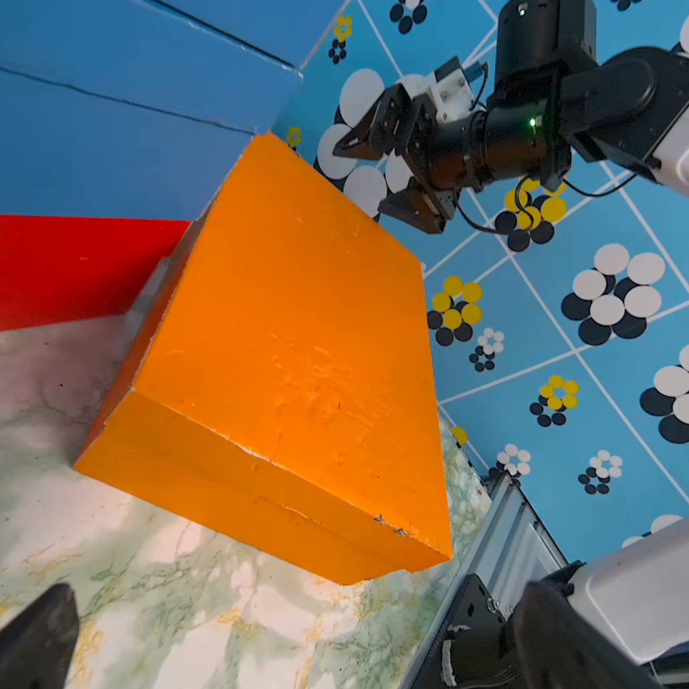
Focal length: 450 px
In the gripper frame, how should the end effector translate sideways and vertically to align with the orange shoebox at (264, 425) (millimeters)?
Shift 15 mm to the left and 75 mm down.
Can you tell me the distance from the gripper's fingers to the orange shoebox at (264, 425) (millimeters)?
It's 185 mm.
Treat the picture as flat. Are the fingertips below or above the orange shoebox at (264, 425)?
The fingertips appear below the orange shoebox at (264, 425) in the picture.
